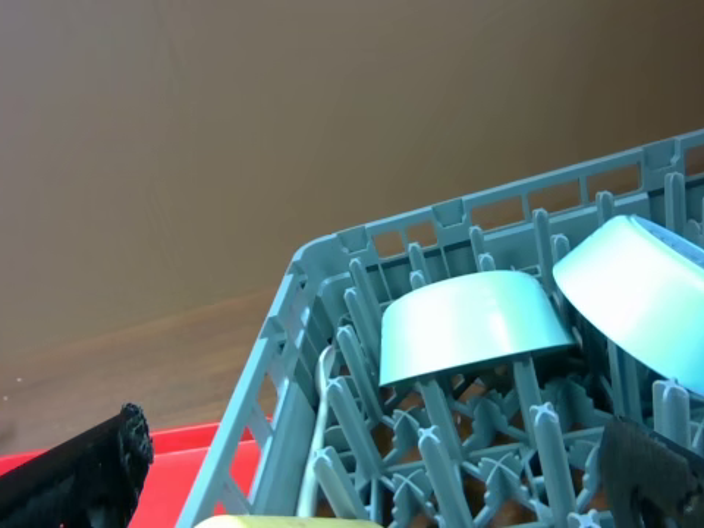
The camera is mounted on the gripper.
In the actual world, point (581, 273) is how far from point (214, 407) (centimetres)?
35.3 centimetres
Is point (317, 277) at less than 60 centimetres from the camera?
yes
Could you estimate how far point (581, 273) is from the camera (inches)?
9.9 inches
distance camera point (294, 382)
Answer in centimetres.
34.6 centimetres
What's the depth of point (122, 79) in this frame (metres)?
0.572 metres
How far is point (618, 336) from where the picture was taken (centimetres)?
22.1 centimetres
